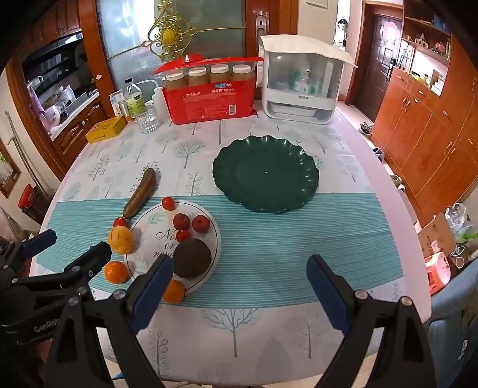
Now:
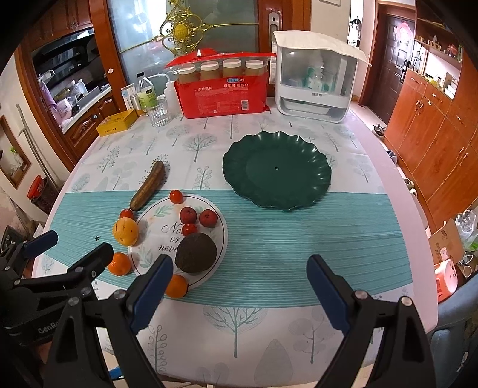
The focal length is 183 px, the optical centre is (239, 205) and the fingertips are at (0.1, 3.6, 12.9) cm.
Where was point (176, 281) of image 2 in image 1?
[173, 286]
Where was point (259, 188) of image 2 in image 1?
[249, 192]
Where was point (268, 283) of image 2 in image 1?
[262, 283]
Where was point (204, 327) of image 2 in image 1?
[203, 329]
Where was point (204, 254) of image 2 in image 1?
[199, 259]
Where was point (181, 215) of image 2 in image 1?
[174, 221]
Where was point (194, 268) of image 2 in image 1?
[190, 272]
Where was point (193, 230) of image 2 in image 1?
[187, 236]
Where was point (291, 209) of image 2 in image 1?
[281, 211]
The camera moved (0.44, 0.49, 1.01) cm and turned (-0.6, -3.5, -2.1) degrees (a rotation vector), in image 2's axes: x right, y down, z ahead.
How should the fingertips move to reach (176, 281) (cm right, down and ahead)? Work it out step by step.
In image 1: (173, 286)
Lens distortion: too large to triangulate
Depth by eye ≈ 25.0 cm
Right of the camera ≈ -9.6 cm
Down from the camera ≈ 11.6 cm
From the fingertips = (right, down, depth) - fingertips = (-9.6, 11.6, 25.0) - (0.1, 3.6, 12.9) = (-9.7, 8.0, 12.1) cm
Is that point where the fingertips would close? no
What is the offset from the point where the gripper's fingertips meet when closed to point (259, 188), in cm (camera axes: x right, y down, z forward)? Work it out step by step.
In image 1: (249, 192)
Lens distortion: small
Without the rotation = (249, 192) rotated by (0.6, 3.5, 2.1) degrees = (261, 191)
Parallax in y = 191 - 188 = 3 px, too small to triangulate
Depth by eye ≈ 37.2 cm
Right of the camera = (x - centre x) · depth / focal length = (259 - 239) · 37.2 / 183 = 4.1 cm
Down from the camera = (y - centre y) · depth / focal length = (188 - 205) · 37.2 / 183 = -3.5 cm
From the fingertips = (right, down, depth) - fingertips = (4.1, -3.5, 37.2) - (0.1, 3.6, 12.9) = (4.0, -7.1, 24.3) cm
Is that point where the fingertips would close? no
